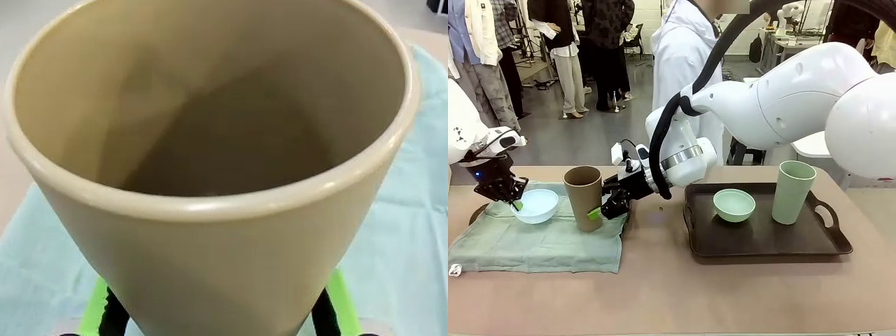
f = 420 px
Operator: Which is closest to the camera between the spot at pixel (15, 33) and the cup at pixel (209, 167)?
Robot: The cup at pixel (209, 167).
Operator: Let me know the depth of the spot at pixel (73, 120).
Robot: 3.9 inches.
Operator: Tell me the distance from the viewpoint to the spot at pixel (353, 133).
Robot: 3.9 inches.
